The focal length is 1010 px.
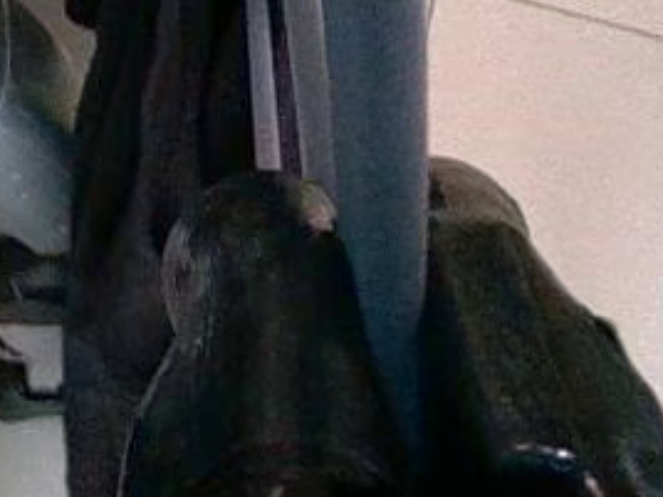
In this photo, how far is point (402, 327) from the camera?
0.070 m

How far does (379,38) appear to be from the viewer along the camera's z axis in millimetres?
63

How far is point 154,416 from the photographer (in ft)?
0.211

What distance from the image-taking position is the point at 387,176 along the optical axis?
6.6 cm

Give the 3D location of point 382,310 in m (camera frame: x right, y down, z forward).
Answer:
(0.003, 0.004, 0.070)

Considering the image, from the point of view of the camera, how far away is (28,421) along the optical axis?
817 millimetres

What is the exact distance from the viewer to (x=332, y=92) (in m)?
0.065

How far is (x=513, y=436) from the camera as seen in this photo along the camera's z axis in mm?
61

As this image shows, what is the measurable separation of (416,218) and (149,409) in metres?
0.022

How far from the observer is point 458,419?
0.063 metres

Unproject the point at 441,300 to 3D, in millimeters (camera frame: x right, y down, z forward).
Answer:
(7, 4, 69)

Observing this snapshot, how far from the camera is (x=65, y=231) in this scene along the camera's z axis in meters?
0.483

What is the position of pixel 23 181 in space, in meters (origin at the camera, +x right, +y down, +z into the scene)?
(-0.132, -0.029, 0.429)
